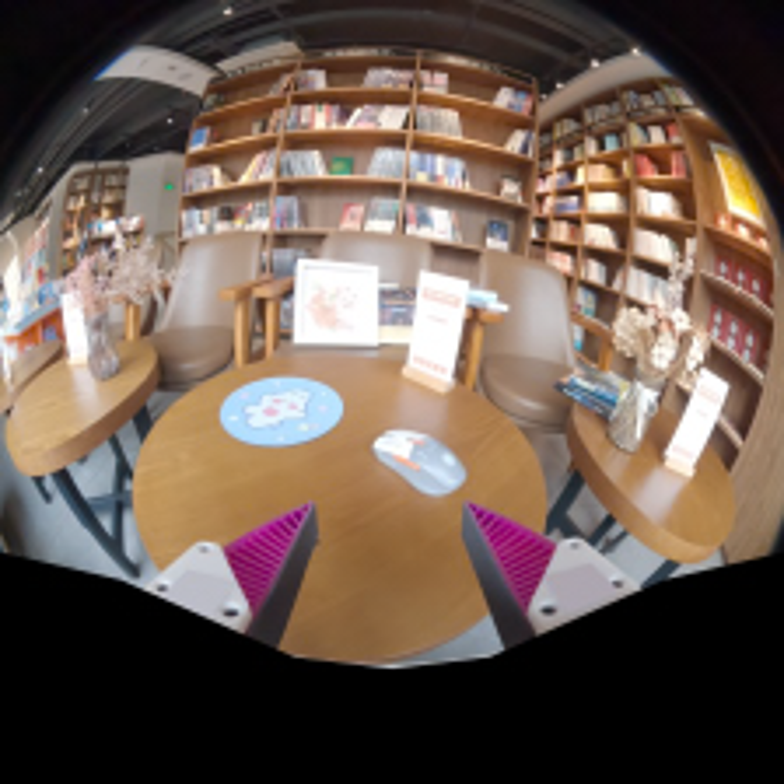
Operator: The mouse @ (421, 460): how wide? Report lengths in metres.
Robot: roughly 0.056 metres
Operator: Checking: how far is the mousepad @ (271, 411) from the mouse @ (421, 460)? Report lengths in metres.
Robot: roughly 0.255 metres
Operator: The mouse @ (421, 460) — depth? Report lengths in metres.
Robot: roughly 0.358 metres
